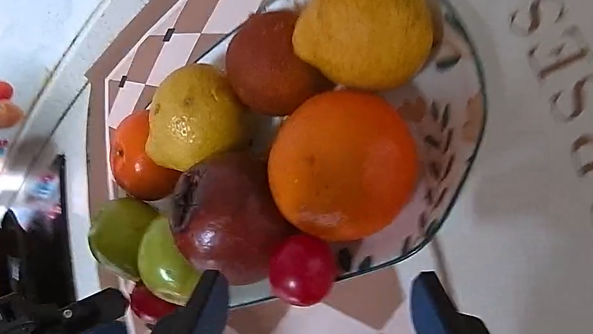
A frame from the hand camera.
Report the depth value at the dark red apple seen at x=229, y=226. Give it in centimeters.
around 17.2 cm
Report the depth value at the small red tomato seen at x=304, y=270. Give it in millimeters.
around 164 mm
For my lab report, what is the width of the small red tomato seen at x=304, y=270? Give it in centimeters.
around 2.9 cm
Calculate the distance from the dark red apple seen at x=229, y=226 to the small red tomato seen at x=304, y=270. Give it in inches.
around 1.5 in
